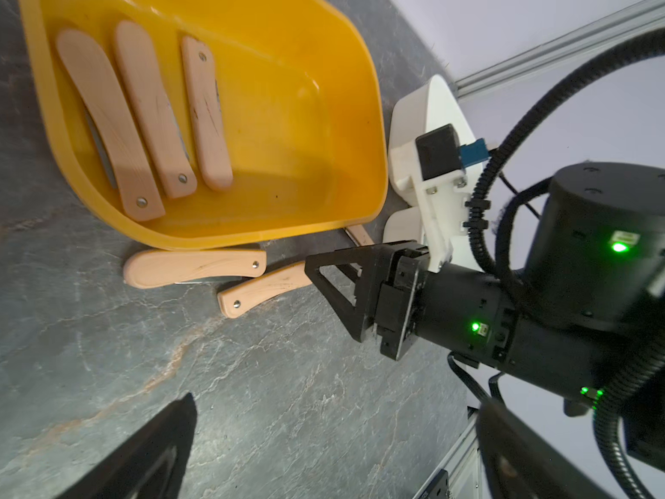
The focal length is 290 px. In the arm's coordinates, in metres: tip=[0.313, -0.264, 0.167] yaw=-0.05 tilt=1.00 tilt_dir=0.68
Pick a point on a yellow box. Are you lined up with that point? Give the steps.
Yellow box: at (313, 133)
Where the gripper would land if it went straight down: (159, 355)
Error right in the picture ≈ 0.128 m
Error up in the picture ≈ 0.191 m
Picture right, in the arm's axes = (cos(yaw), sin(yaw)) = (cos(-0.05), sin(-0.05)) = (0.999, -0.050)
Picture up, in the arm's axes = (-sin(yaw), cos(yaw)) = (0.050, 0.999)
Move = error right × picture right + error up × picture up = 0.128 × (0.999, -0.050) + 0.191 × (0.050, 0.999) = (0.137, 0.184) m
Target = tip + move = (0.313, -0.264) + (0.137, 0.184) = (0.450, -0.080) m
Length of the move = √(0.137² + 0.184²) = 0.229 m
Lined up (within 0.02 m)? 0.229 ≥ 0.02, so no
